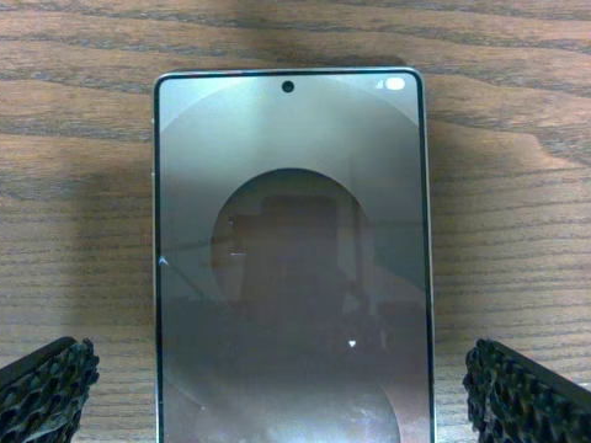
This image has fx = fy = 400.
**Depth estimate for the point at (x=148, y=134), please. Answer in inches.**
5 in.

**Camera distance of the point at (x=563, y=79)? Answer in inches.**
5 in.

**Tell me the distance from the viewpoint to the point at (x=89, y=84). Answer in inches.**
5 in.

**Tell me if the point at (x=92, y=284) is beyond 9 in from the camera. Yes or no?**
No.

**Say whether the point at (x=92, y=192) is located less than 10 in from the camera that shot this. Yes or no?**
Yes.

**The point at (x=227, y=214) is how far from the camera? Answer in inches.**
4 in.

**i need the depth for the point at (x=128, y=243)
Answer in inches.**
5 in.

